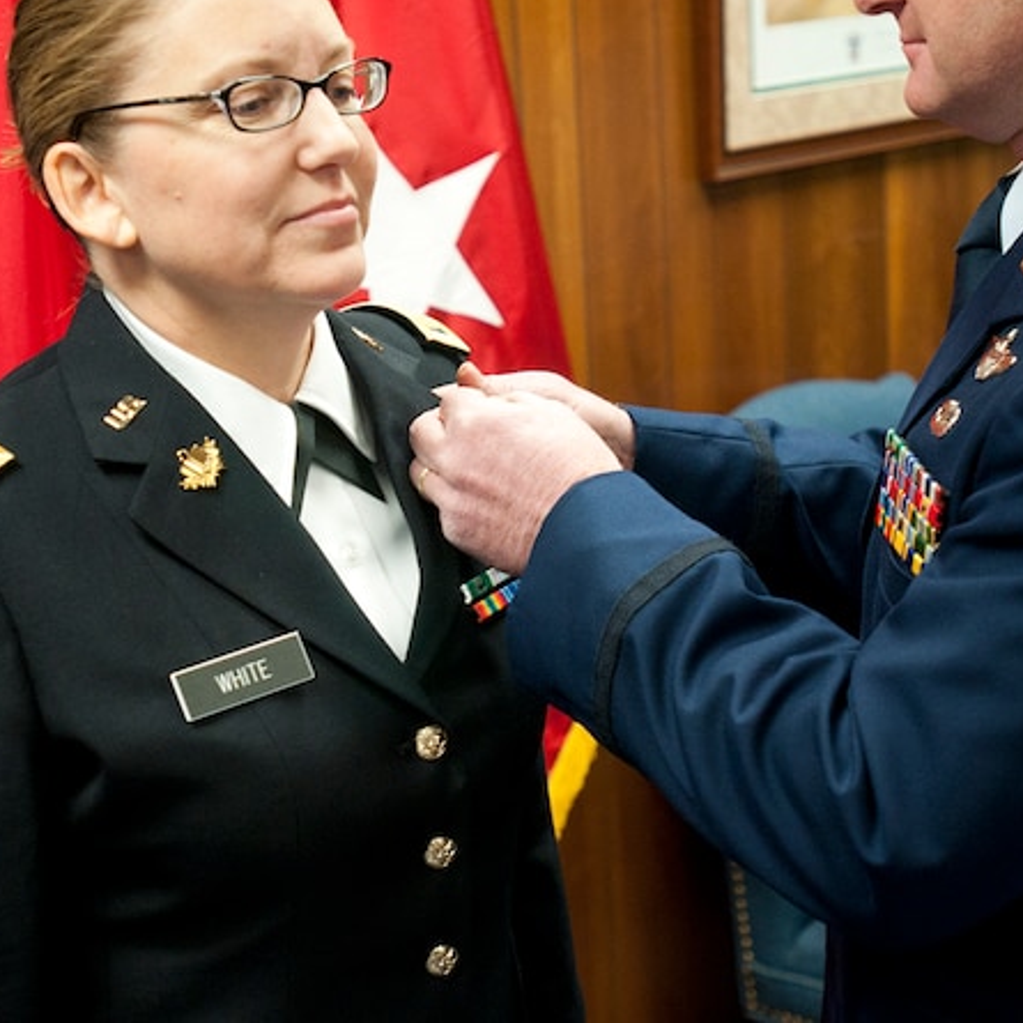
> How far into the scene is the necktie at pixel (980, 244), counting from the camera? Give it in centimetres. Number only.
159.7
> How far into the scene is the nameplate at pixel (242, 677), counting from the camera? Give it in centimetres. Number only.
147.5
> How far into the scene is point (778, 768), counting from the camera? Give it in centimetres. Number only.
139.7
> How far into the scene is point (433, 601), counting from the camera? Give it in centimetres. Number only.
155.4
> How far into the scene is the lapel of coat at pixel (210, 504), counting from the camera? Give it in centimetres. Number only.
150.8
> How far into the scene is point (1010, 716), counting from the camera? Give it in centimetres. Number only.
134.5
